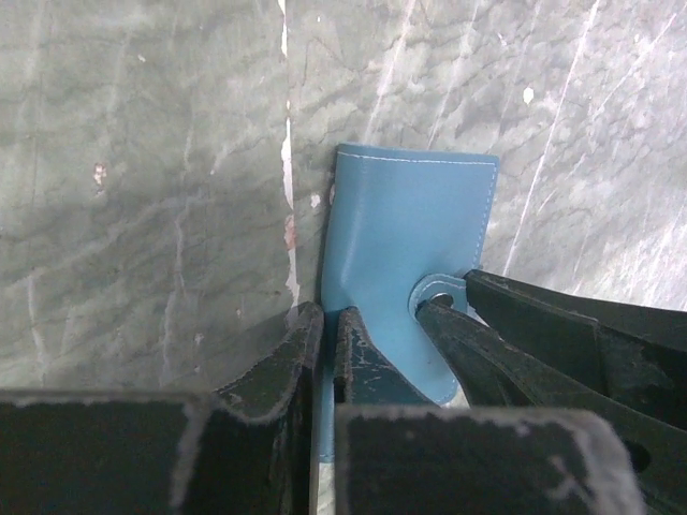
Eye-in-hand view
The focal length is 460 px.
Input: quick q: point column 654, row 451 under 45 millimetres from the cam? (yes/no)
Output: no
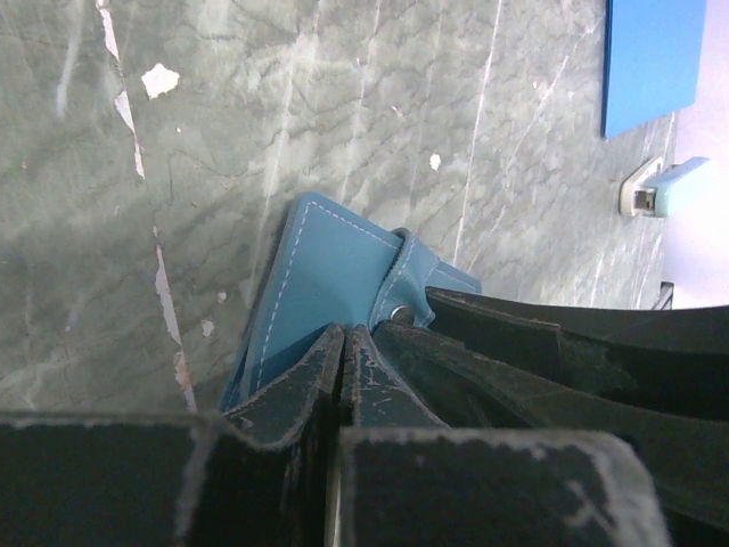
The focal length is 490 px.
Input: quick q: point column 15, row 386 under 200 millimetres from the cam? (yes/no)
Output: yes
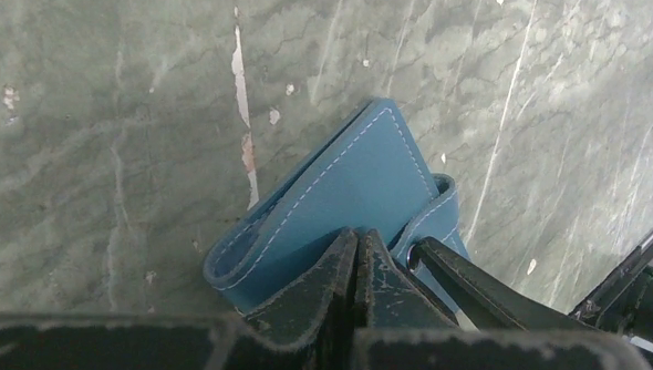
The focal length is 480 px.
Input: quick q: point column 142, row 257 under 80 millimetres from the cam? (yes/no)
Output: no
